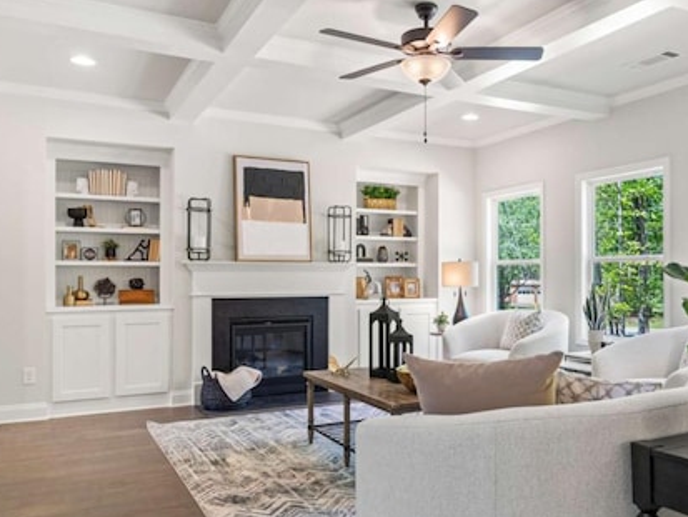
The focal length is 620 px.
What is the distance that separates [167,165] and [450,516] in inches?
201

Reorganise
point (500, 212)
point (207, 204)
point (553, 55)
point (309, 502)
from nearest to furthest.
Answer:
point (309, 502)
point (553, 55)
point (207, 204)
point (500, 212)

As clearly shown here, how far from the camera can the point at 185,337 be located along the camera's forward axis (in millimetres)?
5927

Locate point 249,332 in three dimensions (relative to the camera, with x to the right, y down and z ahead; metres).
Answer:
(-0.92, 0.73, 6.14)

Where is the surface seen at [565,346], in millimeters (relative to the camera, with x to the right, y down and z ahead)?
(1978, 781, 5463)

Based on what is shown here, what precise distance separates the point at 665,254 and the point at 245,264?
12.3ft

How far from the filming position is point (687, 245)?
4832 mm

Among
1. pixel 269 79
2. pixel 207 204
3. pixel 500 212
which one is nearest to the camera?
pixel 269 79

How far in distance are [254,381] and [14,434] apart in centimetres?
189

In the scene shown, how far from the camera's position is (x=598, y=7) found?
11.3 ft

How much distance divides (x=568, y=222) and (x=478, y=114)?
137 centimetres

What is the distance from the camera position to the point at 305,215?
6.37m

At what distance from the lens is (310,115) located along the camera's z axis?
624cm

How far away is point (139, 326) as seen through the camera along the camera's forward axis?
19.0 feet

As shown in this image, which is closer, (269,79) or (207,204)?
(269,79)

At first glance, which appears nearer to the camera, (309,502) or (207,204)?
(309,502)

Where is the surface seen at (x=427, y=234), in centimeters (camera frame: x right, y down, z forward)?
(100, -29, 743)

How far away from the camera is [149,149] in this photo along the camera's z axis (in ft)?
19.6

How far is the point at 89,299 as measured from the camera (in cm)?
580

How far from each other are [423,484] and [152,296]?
4805 millimetres

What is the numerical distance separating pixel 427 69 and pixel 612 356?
212 centimetres

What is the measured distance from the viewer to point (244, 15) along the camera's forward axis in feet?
11.5
